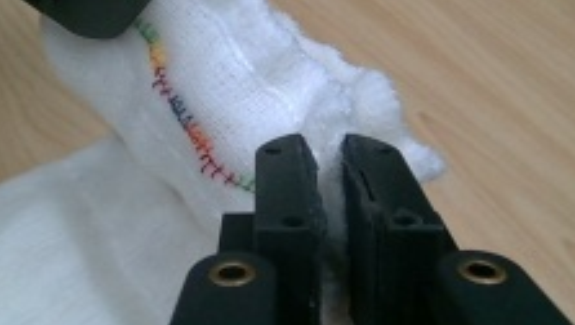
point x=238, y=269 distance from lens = 6.9 centimeters
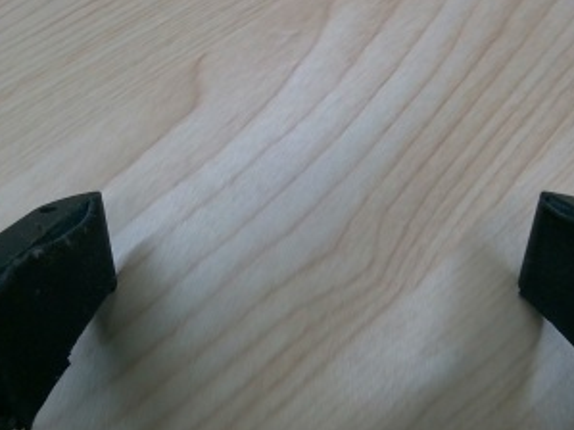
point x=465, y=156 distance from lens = 10.6 centimeters
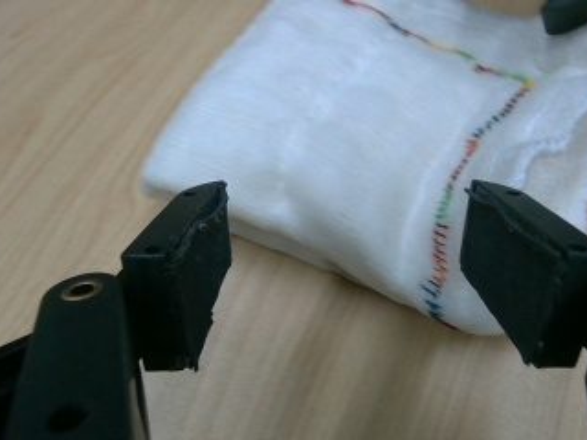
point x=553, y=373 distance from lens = 11.4 centimeters
